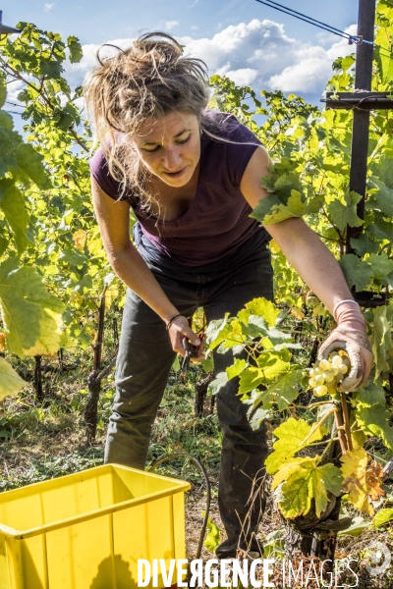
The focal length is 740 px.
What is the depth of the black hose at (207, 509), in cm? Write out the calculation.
Edge pixels: (150, 466), (200, 558)
Real size ≈ 32.7 cm
Size in the image = sqrt((200 - 150)^2 + (558 - 466)^2) = 105 px
Depth = focal length * real size / size in the image = 740 * 32.7 / 105 = 230.5 cm
